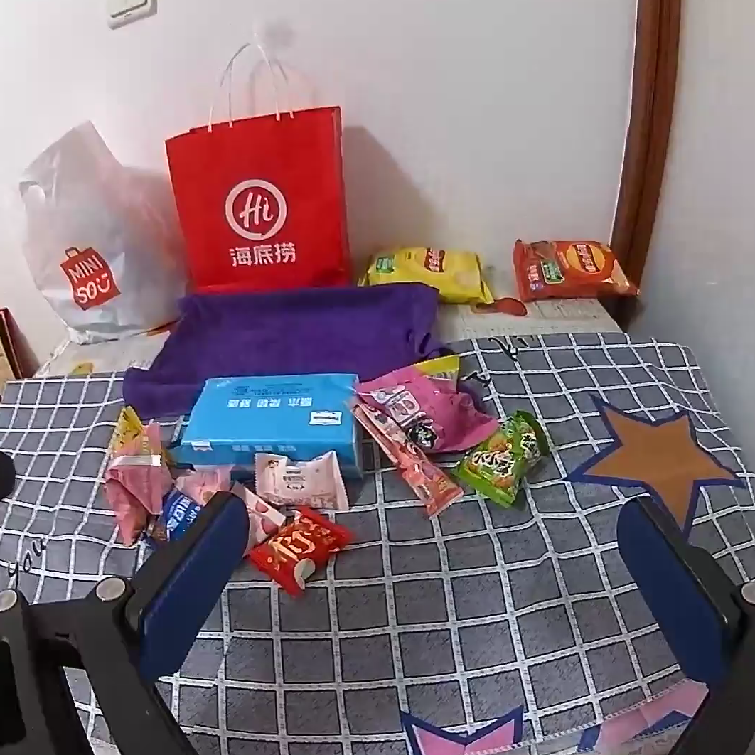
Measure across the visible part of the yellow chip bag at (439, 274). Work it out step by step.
Real size ≈ 16.6 cm
Edges: (368, 268), (483, 279)
Apparent size = √((483 − 368)² + (279 − 268)²) = 116 px
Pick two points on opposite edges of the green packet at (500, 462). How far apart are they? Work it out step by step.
Real size ≈ 7.8 cm
Edges: (480, 492), (533, 416)
Apparent size = √((533 − 480)² + (492 − 416)²) = 93 px
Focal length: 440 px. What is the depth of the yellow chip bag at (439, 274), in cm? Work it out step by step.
Distance = focal length × real size ÷ apparent size = 440 × 16.6 ÷ 116 = 63.0 cm
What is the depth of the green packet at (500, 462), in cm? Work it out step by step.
Distance = focal length × real size ÷ apparent size = 440 × 7.8 ÷ 93 = 36.9 cm
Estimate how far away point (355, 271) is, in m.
0.681
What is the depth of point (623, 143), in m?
0.602
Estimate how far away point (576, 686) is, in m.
0.228
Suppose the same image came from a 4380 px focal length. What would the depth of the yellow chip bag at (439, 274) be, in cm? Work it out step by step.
Distance = focal length × real size ÷ apparent size = 4380 × 16.6 ÷ 116 = 626.8 cm
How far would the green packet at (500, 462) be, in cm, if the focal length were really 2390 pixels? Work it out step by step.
Distance = focal length × real size ÷ apparent size = 2390 × 7.8 ÷ 93 = 200.5 cm
